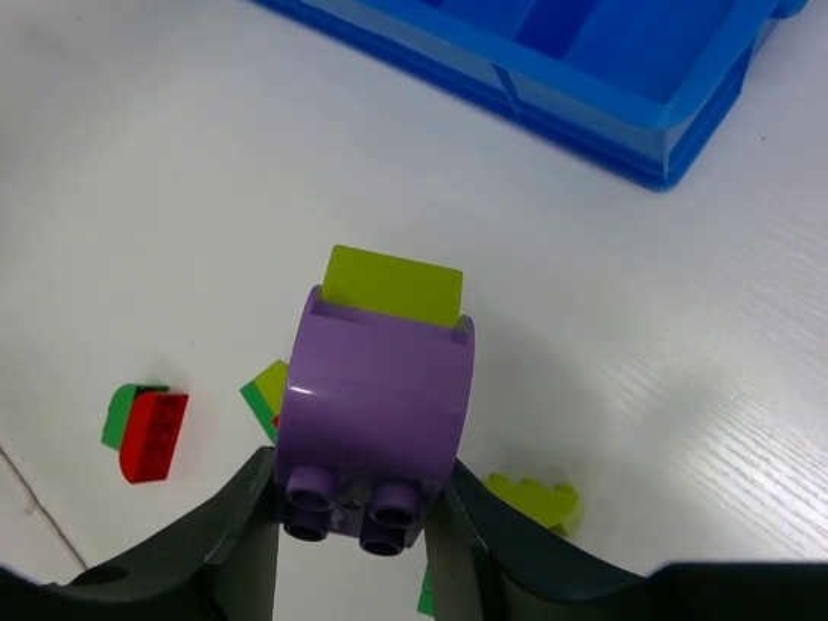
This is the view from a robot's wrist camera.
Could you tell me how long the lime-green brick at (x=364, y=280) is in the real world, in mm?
30mm.
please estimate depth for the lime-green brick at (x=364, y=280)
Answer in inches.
5.2in.
